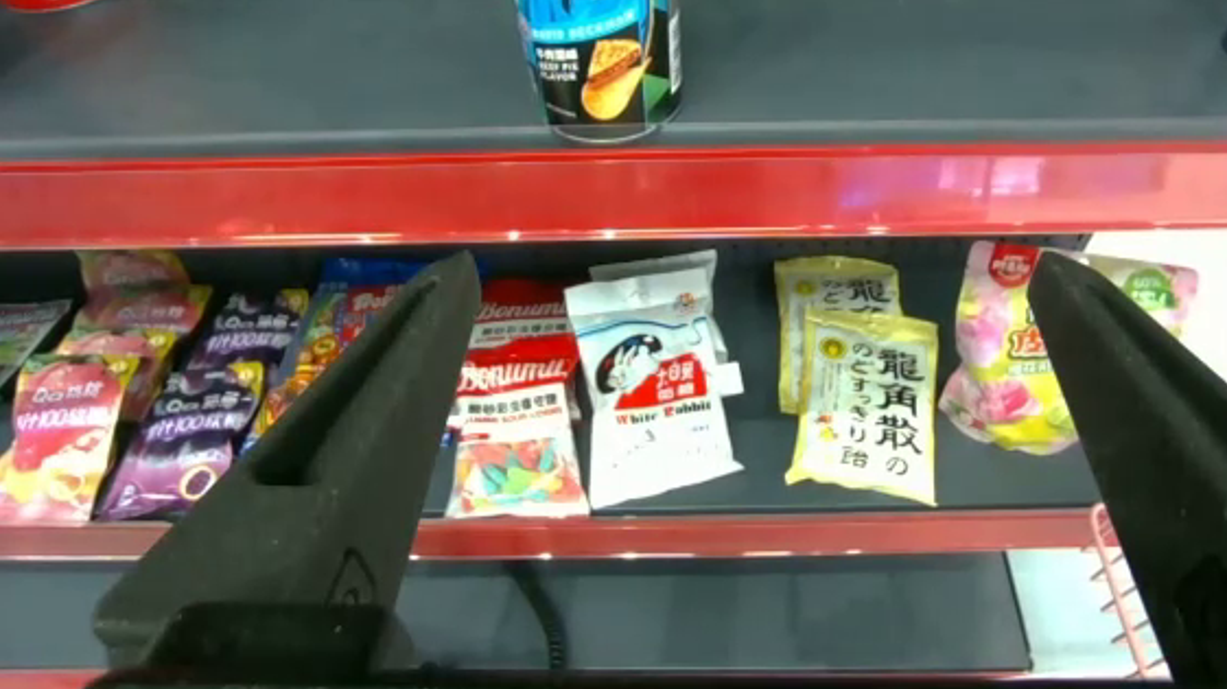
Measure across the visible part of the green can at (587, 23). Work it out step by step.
Actual size ~ 6.1 cm
Opposite edges: (522, 26), (679, 19)
Size in pixels = sqrt((679 - 522)**2 + (26 - 19)**2) = 157 px
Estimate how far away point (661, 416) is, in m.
0.669
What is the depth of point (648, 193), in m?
0.315
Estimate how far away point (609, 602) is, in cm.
97.6
